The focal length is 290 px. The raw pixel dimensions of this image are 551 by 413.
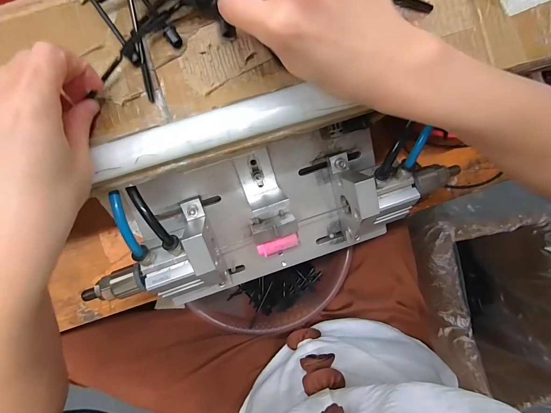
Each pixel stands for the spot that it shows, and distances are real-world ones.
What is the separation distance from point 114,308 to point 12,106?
27.8cm

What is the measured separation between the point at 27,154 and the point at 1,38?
14.5 centimetres

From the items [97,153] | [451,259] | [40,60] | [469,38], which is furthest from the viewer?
[451,259]

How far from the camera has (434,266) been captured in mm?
671

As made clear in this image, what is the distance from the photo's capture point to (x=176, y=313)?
50.3 cm

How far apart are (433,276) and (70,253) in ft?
2.33

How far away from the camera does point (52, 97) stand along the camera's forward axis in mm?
165

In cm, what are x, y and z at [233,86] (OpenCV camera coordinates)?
(-3.3, -9.5, 22.7)

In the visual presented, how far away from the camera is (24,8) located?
22.3cm

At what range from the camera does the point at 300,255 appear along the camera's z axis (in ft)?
1.17

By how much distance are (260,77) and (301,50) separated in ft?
0.25

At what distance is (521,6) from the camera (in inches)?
9.48

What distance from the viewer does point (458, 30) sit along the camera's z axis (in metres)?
0.23

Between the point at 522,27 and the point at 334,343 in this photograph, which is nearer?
the point at 522,27

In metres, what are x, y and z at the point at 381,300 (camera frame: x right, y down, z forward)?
(0.181, 0.161, 0.489)

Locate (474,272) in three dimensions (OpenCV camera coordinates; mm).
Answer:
(668, 222, 961)

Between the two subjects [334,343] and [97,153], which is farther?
[334,343]

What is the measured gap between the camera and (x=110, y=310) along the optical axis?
1.165 feet

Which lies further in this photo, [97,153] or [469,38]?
[469,38]

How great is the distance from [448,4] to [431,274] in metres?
0.59

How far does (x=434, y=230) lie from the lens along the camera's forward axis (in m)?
0.68

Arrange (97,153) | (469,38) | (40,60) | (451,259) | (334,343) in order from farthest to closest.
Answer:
(451,259), (334,343), (469,38), (97,153), (40,60)

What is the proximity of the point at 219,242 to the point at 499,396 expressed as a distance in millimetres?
857
